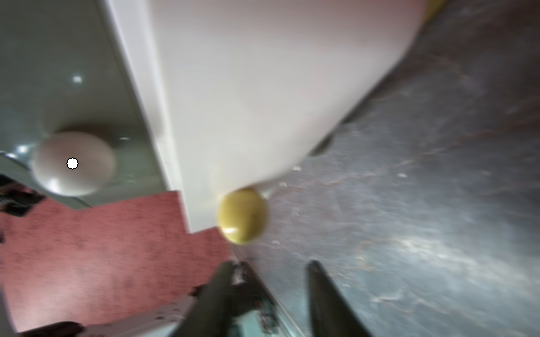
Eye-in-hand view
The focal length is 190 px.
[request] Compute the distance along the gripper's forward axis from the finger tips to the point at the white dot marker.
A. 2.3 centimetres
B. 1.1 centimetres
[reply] B.
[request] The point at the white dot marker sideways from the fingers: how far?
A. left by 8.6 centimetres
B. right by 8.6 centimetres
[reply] A.
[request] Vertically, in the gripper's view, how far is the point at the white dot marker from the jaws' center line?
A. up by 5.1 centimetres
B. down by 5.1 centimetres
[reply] A.
